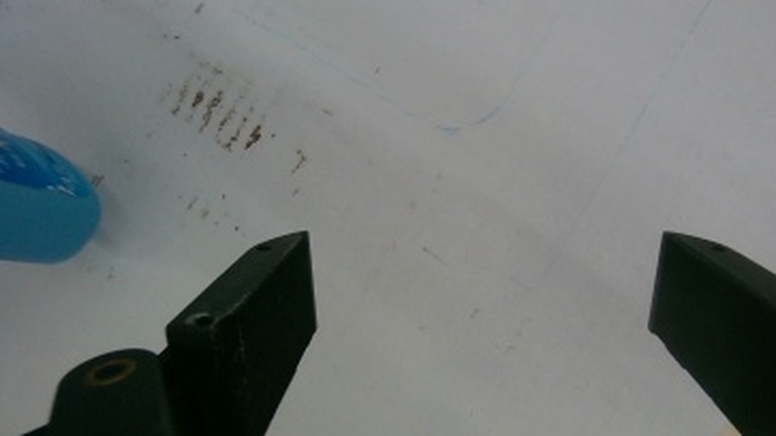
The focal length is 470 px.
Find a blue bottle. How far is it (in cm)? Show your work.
Location: (37, 199)
Endpoints: (43, 146), (43, 261)
Size in the image = 261 - 146 = 115 px
Physical size ≈ 5.6 cm
Distance from the camera = focal length · physical size / size in the image = 470 · 5.6 / 115 = 22.9 cm
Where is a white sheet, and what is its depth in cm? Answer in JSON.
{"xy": [501, 114], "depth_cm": 27.0}
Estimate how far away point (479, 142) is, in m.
0.269
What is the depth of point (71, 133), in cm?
29.0
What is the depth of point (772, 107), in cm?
26.0
